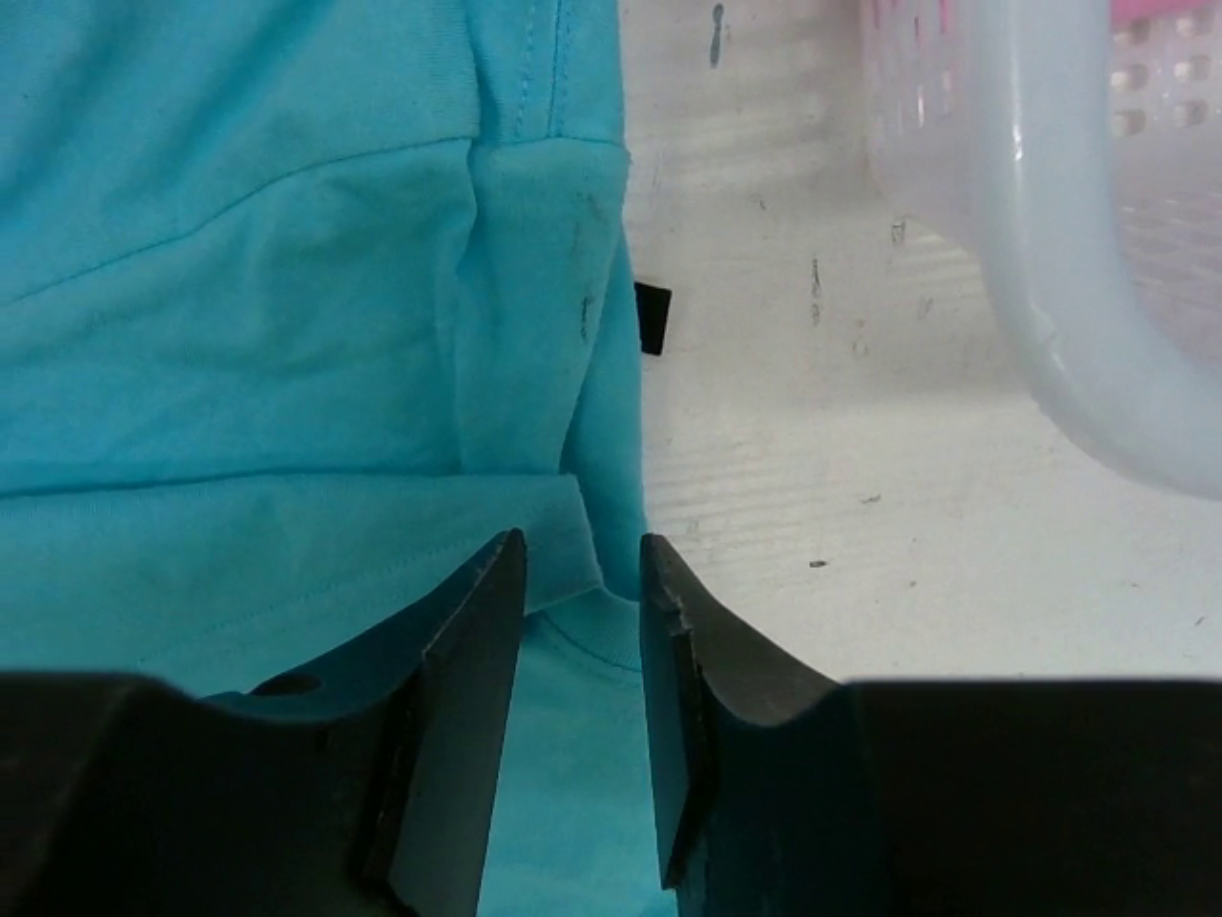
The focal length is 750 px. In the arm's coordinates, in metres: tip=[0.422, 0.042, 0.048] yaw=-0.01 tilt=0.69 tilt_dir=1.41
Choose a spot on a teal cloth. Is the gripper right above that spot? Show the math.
Teal cloth: pixel (319, 325)
Going straight down, the gripper lands at: (574, 531)
Error right in the image: about -0.052 m
Error up in the image: about 0.043 m
Image right, in the arm's axes = (cos(yaw), sin(yaw)) = (cos(-0.01), sin(-0.01)) = (1.000, -0.010)
Image up, in the arm's axes = (-sin(yaw), cos(yaw)) = (0.010, 1.000)
Move = error right * image right + error up * image up = -0.052 * (1.000, -0.010) + 0.043 * (0.010, 1.000) = (-0.052, 0.044) m
Goal = tip + move = (0.422, 0.042) + (-0.052, 0.044) = (0.370, 0.086) m
Distance to move = sqrt((-0.052)^2 + 0.044^2) = 0.068 m
Lined up (within 0.02 m)? 0.068 >= 0.02, so no
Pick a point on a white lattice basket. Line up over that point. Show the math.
White lattice basket: pixel (1051, 134)
Going straight down, the gripper lands at: (574, 531)
Error right in the image: about 0.041 m
Error up in the image: about 0.064 m
Image right, in the arm's axes = (cos(yaw), sin(yaw)) = (cos(-0.01), sin(-0.01)) = (1.000, -0.010)
Image up, in the arm's axes = (-sin(yaw), cos(yaw)) = (0.010, 1.000)
Move = error right * image right + error up * image up = 0.041 * (1.000, -0.010) + 0.064 * (0.010, 1.000) = (0.042, 0.064) m
Goal = tip + move = (0.422, 0.042) + (0.042, 0.064) = (0.464, 0.106) m
Distance to move = sqrt(0.042^2 + 0.064^2) = 0.077 m
Lined up before moving (within 0.02 m)? 0.077 >= 0.02, so no
